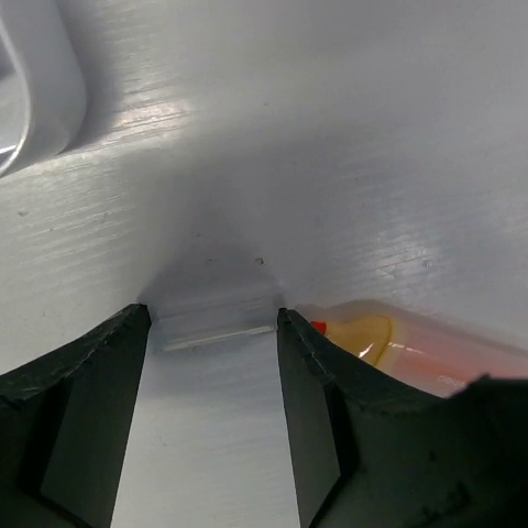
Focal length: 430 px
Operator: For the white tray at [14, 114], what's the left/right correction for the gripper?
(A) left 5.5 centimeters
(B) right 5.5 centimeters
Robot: A
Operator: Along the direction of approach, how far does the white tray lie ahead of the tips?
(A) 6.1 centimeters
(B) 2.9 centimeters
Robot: B
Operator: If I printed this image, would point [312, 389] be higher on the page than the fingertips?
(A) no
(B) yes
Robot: A
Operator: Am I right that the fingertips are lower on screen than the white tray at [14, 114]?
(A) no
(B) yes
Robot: B
